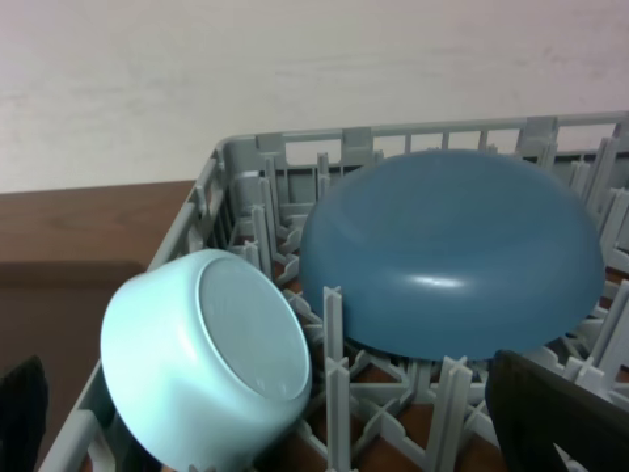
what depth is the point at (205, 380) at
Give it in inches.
Estimated at 6.7 inches.

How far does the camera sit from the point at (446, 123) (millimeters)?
The camera is 457 millimeters from the point at (446, 123).

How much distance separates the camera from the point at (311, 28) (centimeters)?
51.7 centimeters, roughly.

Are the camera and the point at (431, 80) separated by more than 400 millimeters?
Yes

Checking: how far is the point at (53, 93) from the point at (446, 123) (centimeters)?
That's roughly 50.2 centimeters.

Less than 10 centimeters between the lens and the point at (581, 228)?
No

